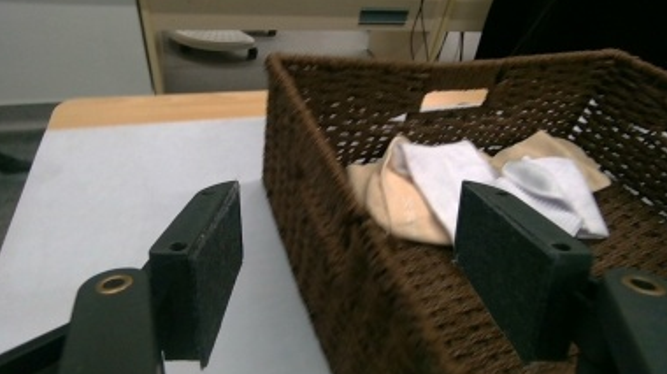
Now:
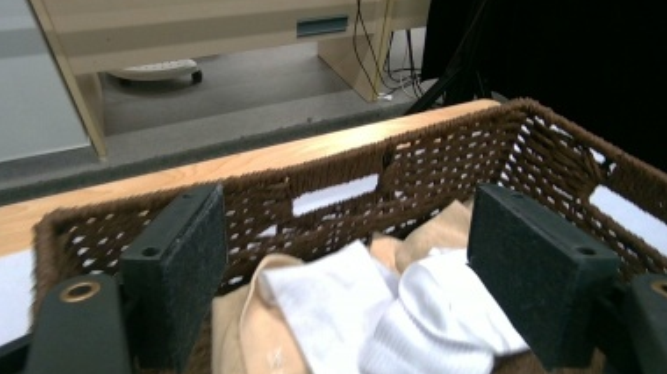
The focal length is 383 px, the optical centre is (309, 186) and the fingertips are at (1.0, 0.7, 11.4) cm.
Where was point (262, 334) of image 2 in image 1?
[396, 187]
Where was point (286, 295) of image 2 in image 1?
[415, 162]
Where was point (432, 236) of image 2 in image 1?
[520, 152]
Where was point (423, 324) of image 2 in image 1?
[528, 189]
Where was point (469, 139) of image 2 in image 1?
[562, 77]
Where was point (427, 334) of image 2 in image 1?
[532, 195]
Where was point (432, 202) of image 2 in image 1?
[520, 129]
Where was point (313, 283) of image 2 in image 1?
[435, 158]
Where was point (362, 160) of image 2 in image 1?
[482, 72]
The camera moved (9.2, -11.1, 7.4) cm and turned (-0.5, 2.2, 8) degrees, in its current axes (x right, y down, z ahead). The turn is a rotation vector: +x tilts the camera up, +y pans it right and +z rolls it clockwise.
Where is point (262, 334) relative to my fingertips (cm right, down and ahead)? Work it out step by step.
Match in image 1: (396, 187)
Lens distortion: small
With the camera's turn undone = (396, 187) rotated by (0.5, -2.2, -8) degrees = (380, 173)
Disparity in y = 173 − 334 = -161 px
Pixels from centre = 173 − 186 = -13 px
Depth = (focal length × move down − pixels from centre × move ahead) ÷ disparity = (383 × (-11.1) − (-13) × 7.4) ÷ (-161) = (-4251.3 − (-96.2)) ÷ (-161) = -4155.1 ÷ (-161) = 25.8 cm
Right of the camera = (x − centre x) × depth ÷ focal length = (262 − 309) × 25.8 ÷ 383 = -3.2 cm
Down from the camera = (y − centre y) × depth ÷ focal length = (334 − 186) × 25.8 ÷ 383 = 10.0 cm
From the fingertips = (right, down, depth) − fingertips = (-3.2, 10.0, 25.8) − (1.0, 0.7, 11.4) = (-4.2, 9.3, 14.4) cm
Would closing now pinch that exact spot? no
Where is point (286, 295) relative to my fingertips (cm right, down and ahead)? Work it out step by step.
Match in image 1: (415, 162)
Lens distortion: small
With the camera's turn undone = (415, 162) rotated by (0.5, -2.2, -8) degrees = (395, 146)
Disparity in y = 146 − 295 = -149 px
Pixels from centre = 146 − 186 = -40 px
Depth = (focal length × move down − pixels from centre × move ahead) ÷ disparity = (383 × (-11.1) − (-40) × 7.4) ÷ (-149) = (-4251.3 − (-296)) ÷ (-149) = -3955.3 ÷ (-149) = 26.5 cm
Right of the camera = (x − centre x) × depth ÷ focal length = (286 − 309) × 26.5 ÷ 383 = -1.6 cm
Down from the camera = (y − centre y) × depth ÷ focal length = (295 − 186) × 26.5 ÷ 383 = 7.5 cm
From the fingertips = (right, down, depth) − fingertips = (-1.6, 7.5, 26.5) − (1.0, 0.7, 11.4) = (-2.6, 6.8, 15.1) cm
Would closing now pinch that exact spot? no
